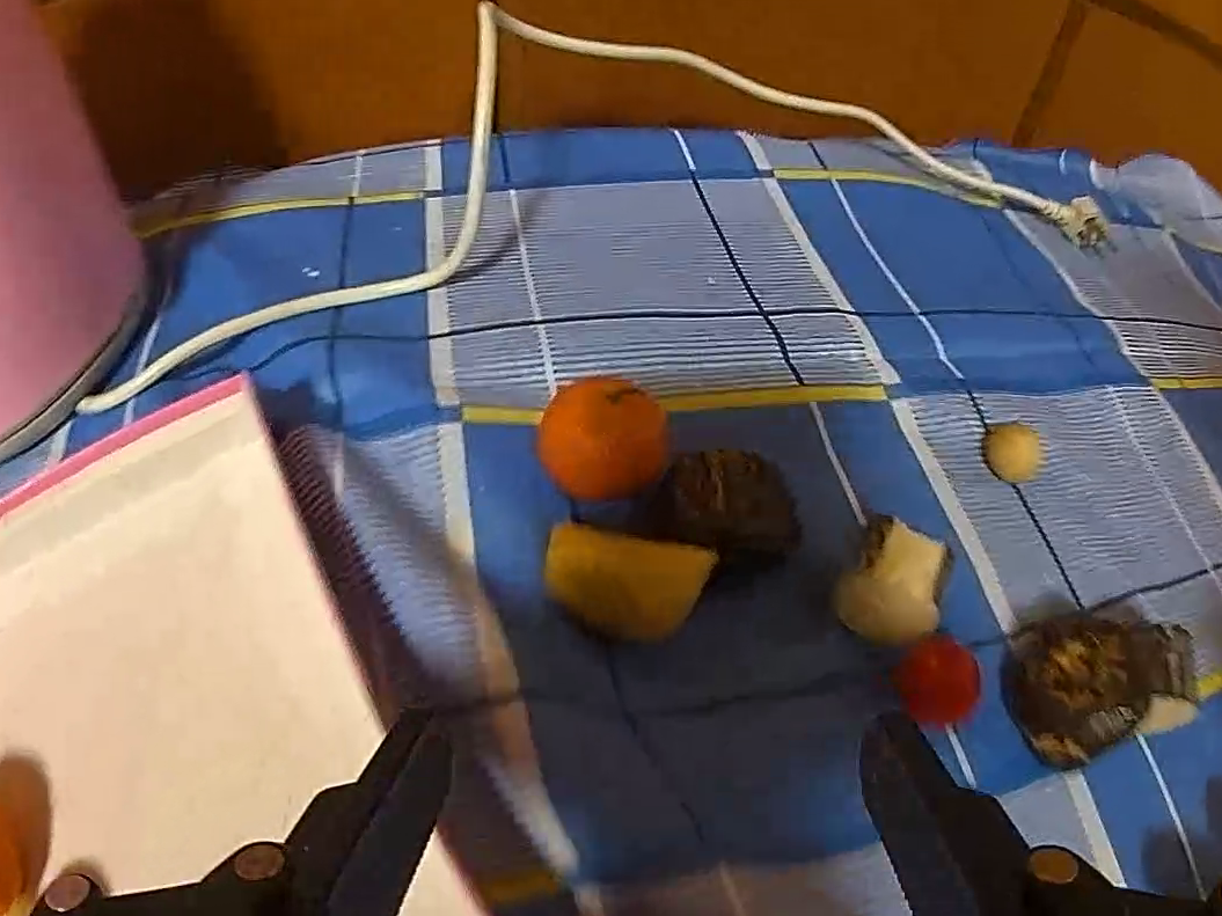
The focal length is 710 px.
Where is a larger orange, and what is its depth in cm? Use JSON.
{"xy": [602, 437], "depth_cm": 20.4}
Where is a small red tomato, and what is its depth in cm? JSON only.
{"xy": [937, 679], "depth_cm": 18.6}
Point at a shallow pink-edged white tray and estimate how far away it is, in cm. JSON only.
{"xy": [116, 600], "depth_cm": 18.0}
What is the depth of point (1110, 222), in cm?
40.4
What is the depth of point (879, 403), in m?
0.268
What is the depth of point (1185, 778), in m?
0.192
